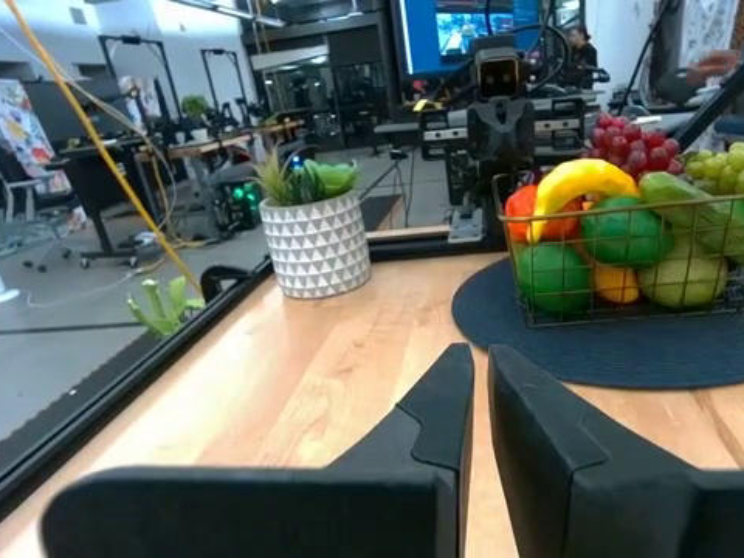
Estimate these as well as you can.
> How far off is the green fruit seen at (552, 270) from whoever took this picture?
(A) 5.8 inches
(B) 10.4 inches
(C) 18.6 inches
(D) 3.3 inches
C
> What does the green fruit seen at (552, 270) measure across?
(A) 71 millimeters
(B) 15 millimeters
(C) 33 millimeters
A
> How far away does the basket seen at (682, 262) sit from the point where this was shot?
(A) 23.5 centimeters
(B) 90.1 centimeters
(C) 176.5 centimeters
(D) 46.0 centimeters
D
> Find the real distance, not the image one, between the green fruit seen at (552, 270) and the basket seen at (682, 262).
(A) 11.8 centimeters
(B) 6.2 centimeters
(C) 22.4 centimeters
A
